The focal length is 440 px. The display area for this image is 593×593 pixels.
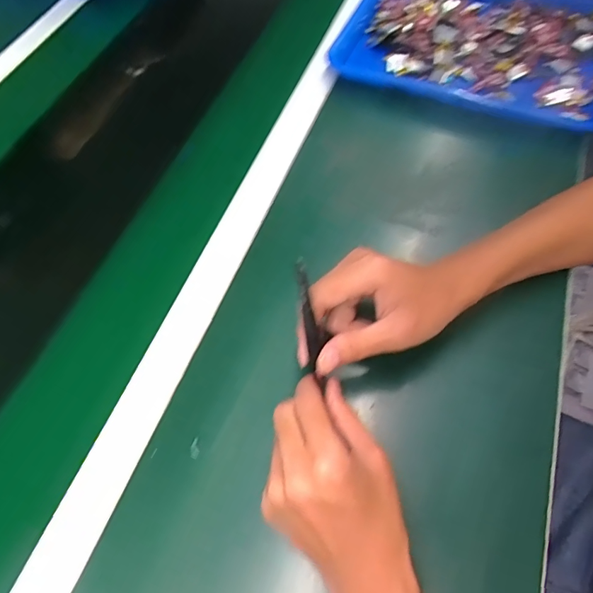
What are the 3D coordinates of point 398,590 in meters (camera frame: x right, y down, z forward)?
(0.060, 0.171, 0.271)

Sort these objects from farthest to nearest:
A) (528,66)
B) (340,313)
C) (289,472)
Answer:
(528,66) → (340,313) → (289,472)

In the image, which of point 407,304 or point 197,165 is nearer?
point 407,304

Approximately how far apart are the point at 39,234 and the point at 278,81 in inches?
30.40

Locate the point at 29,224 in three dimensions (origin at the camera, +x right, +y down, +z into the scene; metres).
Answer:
(-0.712, -0.194, 1.193)

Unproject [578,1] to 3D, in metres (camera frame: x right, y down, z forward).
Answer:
(0.363, -0.381, 0.536)

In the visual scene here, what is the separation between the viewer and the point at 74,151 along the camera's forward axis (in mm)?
1095

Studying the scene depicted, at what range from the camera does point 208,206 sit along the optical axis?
4.092 feet

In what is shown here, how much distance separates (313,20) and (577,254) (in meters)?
0.644

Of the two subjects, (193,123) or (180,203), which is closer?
(193,123)

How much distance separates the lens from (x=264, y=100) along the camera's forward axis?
99.5 cm

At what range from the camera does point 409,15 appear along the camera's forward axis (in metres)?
0.553

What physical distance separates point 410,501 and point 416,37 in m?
0.516

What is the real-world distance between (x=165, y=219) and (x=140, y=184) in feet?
0.398

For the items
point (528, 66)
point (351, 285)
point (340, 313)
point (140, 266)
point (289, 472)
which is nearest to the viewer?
point (289, 472)

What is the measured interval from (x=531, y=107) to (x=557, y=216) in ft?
0.591

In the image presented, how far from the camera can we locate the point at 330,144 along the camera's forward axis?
1.644 feet

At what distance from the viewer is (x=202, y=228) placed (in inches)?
50.95

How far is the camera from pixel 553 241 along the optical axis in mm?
362

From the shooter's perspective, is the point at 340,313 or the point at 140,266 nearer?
the point at 340,313

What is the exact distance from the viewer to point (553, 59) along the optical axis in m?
0.510

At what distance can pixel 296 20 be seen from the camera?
793 mm

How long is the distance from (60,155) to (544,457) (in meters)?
1.186
